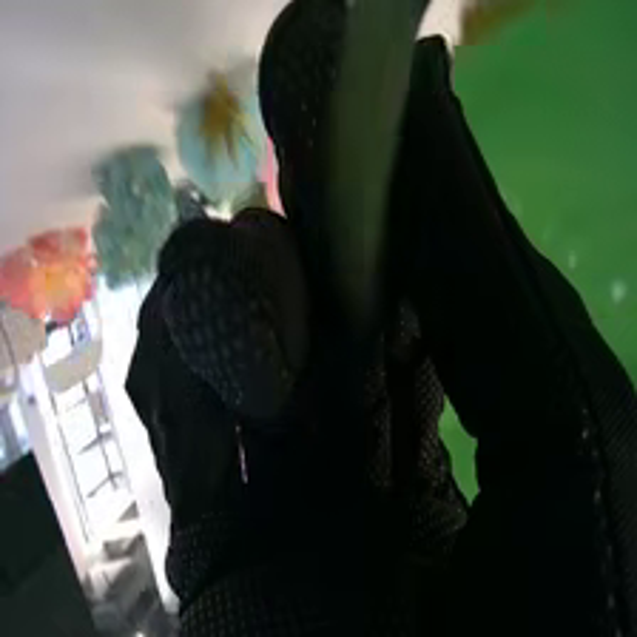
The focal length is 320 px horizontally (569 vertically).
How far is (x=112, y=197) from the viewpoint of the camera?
0.149m

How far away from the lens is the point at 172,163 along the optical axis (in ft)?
0.571

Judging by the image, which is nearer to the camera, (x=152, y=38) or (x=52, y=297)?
(x=152, y=38)

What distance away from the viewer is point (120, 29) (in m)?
0.093

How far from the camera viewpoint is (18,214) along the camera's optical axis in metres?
0.143

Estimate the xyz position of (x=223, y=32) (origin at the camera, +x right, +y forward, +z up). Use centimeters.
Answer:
(-3.5, 11.3, 5.7)

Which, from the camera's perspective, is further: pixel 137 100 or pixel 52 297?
pixel 52 297

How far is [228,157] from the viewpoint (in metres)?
0.138

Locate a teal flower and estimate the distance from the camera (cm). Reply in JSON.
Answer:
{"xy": [220, 132], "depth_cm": 13.6}

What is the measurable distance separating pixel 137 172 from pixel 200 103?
38 millimetres

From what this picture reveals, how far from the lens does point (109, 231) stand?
0.486ft

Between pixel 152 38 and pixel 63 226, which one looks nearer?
pixel 152 38

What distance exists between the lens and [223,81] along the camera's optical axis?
13.7 centimetres

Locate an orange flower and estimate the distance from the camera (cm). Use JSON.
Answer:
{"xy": [52, 274], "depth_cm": 17.8}

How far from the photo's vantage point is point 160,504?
3080mm

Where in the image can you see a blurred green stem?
(365, 157)

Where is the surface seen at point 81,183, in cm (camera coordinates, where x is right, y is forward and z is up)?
(-11.1, 14.7, 3.5)

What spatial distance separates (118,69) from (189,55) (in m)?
0.023

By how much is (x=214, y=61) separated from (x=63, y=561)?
0.968 metres
